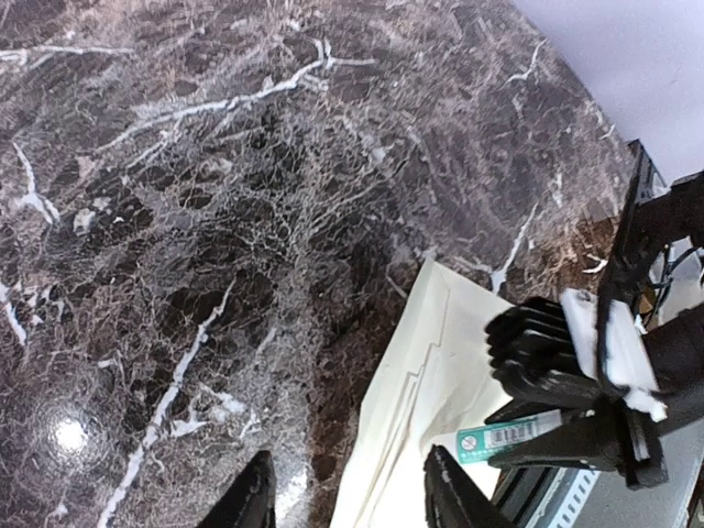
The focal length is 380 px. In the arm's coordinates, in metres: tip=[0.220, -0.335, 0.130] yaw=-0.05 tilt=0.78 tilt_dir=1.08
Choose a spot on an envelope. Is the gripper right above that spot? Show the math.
Envelope: at (433, 389)
Going straight down, the gripper lands at: (268, 416)
Error right in the picture: about 0.107 m
Error up in the picture: about 0.010 m
Picture right, in the arm's axes = (cos(yaw), sin(yaw)) = (cos(-0.05), sin(-0.05)) = (0.999, -0.050)
Picture up, in the arm's axes = (-sin(yaw), cos(yaw)) = (0.050, 0.999)
Move = error right * picture right + error up * picture up = 0.107 * (0.999, -0.050) + 0.010 * (0.050, 0.999) = (0.107, 0.005) m
New position = tip + move = (0.220, -0.335) + (0.107, 0.005) = (0.327, -0.330) m
Distance to move = sqrt(0.107^2 + 0.005^2) = 0.107 m
Lined up (within 0.02 m)? 0.107 >= 0.02, so no
